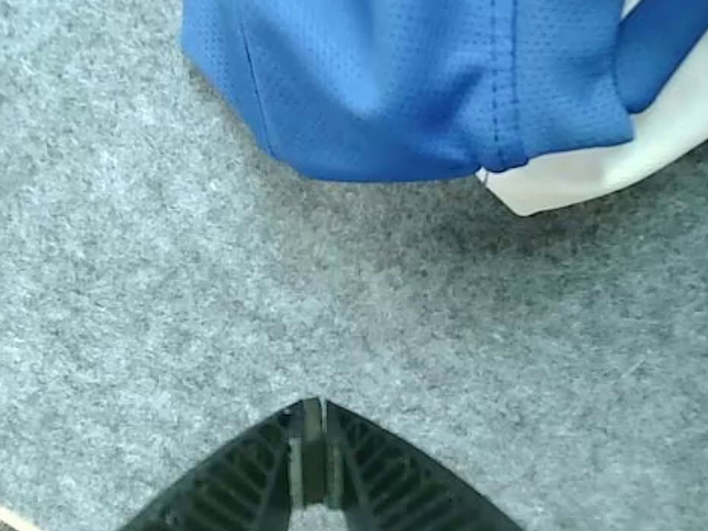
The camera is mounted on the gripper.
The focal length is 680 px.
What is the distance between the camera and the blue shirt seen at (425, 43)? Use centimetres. 12.0
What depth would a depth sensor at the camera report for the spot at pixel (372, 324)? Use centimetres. 18.5
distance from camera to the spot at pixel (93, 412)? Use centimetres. 19.8
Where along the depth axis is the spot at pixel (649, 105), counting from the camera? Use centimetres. 13.2
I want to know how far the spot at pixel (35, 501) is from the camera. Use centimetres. 20.6
